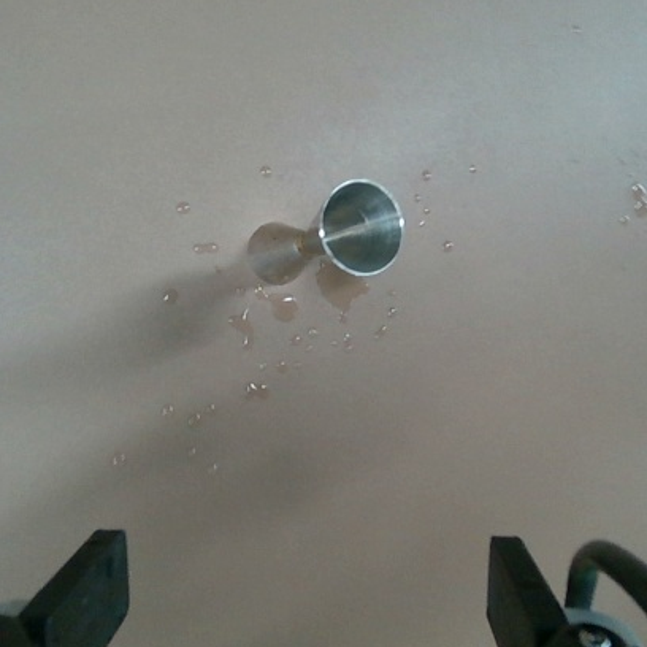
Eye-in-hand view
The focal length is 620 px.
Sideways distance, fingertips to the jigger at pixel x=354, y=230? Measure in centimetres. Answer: 1.4 centimetres right, approximately.
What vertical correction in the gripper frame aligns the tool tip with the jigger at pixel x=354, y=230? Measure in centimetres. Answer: Shift 10.2 centimetres up.
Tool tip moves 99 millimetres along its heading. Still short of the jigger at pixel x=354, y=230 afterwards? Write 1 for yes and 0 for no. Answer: 1
